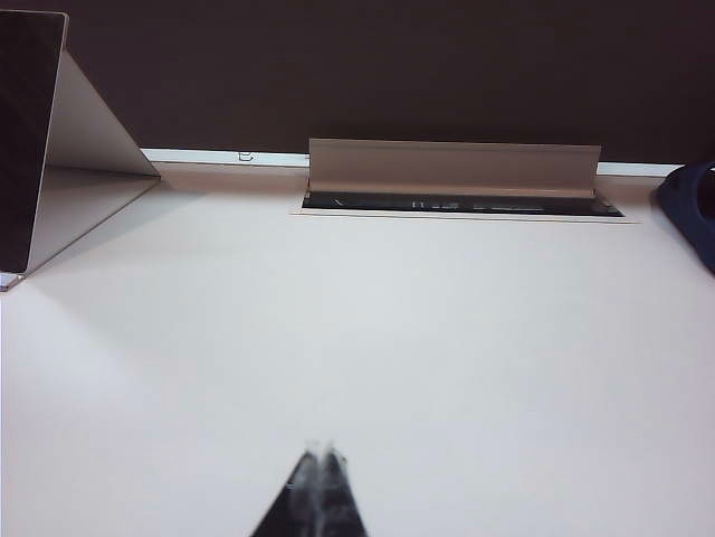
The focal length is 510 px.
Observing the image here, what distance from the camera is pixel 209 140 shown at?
2.192ft

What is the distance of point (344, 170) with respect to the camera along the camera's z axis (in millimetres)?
630

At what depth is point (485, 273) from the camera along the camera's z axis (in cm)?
45.4

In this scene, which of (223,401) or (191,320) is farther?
(191,320)

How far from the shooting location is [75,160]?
2.012ft

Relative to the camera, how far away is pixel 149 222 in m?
0.526

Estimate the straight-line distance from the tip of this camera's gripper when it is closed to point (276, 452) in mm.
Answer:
184

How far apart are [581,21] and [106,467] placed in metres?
0.615

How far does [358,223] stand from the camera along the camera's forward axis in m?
0.537

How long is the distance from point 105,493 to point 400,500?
5.85 inches

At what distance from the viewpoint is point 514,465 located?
280mm

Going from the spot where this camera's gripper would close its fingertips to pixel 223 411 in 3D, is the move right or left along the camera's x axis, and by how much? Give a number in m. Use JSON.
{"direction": "left", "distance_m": 0.075}

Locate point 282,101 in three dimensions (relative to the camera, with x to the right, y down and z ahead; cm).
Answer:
(-10.3, -20.8, 63.4)

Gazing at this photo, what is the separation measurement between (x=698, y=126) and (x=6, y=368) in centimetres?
75.9

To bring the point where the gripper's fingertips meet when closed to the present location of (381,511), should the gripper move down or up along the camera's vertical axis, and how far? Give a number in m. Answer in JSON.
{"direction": "down", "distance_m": 0.076}

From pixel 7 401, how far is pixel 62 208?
11.17 inches

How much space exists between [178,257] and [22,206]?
0.427 ft

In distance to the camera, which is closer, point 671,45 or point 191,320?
point 191,320

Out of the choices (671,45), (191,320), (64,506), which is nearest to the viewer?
(64,506)

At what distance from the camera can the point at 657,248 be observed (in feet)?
1.638

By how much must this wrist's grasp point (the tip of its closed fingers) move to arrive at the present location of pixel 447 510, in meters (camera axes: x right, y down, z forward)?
(0.051, 0.077, 0.145)

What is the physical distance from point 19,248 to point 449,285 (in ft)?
1.185

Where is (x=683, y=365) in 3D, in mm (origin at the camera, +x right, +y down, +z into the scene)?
(221, 67, 355)

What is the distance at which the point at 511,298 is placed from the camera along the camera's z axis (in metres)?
0.420

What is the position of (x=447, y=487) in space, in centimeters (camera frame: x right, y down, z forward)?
(4.3, 11.5, 26.7)

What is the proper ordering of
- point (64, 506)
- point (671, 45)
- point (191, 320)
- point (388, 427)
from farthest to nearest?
point (671, 45) > point (191, 320) > point (388, 427) > point (64, 506)

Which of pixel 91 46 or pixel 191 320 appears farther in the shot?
pixel 91 46
